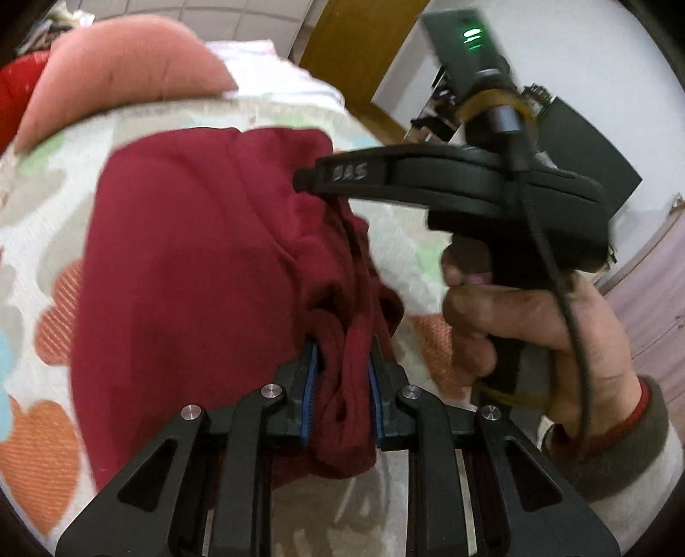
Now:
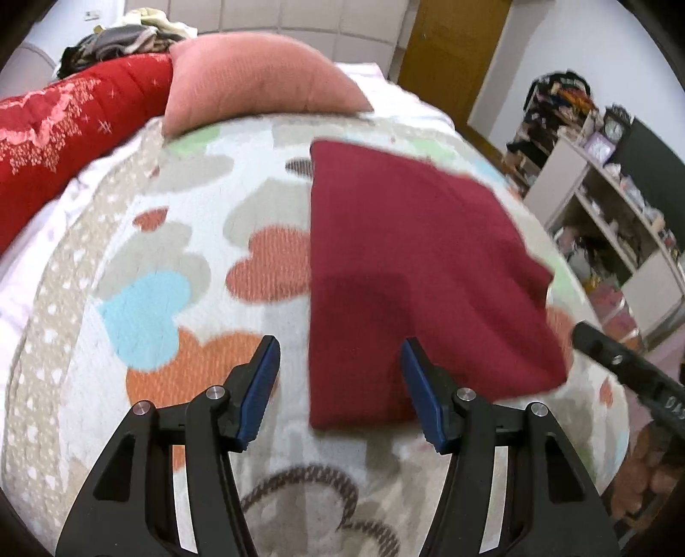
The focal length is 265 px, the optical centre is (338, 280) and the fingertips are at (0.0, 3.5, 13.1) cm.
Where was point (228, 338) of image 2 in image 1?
[39, 406]
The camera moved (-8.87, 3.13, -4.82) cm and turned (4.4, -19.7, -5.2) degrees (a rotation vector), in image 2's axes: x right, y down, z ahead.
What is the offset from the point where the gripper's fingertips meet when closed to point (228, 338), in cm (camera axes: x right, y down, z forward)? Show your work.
Same point in image 1: (39, 406)
Lens distortion: too large to triangulate
Depth by eye: about 16.8 cm
Right of the camera: about -7.6 cm
Down from the camera: about 4.0 cm
From the fingertips = (right, down, depth) - fingertips = (-7.6, 4.0, 16.8) - (0.0, 3.5, 13.1) = (-7.6, 0.5, 3.7) cm
Would closing now pinch that exact spot? no
